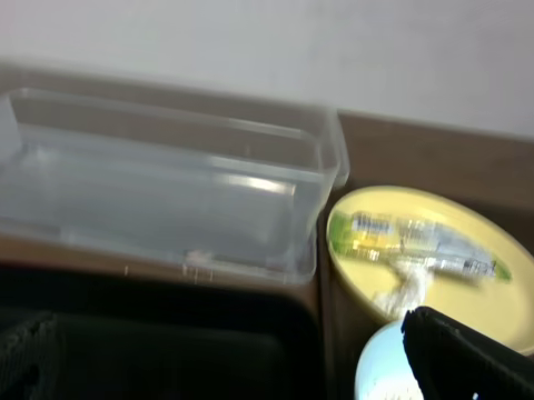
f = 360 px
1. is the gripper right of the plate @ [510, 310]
no
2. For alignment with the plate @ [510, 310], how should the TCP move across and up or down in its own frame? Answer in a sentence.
The in-plane displacement from the gripper axis to the plate @ [510, 310] amounts to 8.9 in to the right and 5.4 in down.
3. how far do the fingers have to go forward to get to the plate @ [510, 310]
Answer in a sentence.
The fingertips would come level with the plate @ [510, 310] after a forward move of 6.0 in.
